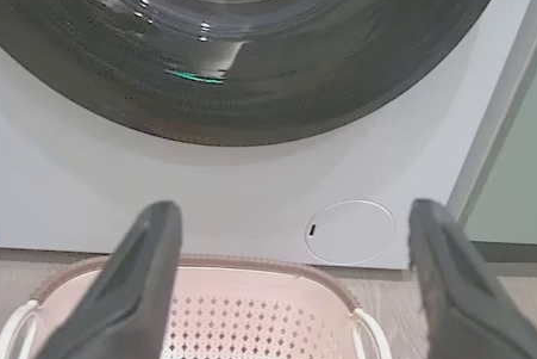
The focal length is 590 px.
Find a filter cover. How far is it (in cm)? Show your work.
Location: (353, 231)
Edge pixels: (306, 231), (393, 231)
Apparent span = 393 - 306 = 87 px
Real span ≈ 10.8 cm
Distance from the camera = focal length · real span / apparent span = 590 · 10.8 / 87 = 73.2 cm
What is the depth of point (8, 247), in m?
0.677
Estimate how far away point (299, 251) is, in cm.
73.0
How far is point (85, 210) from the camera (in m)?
0.654
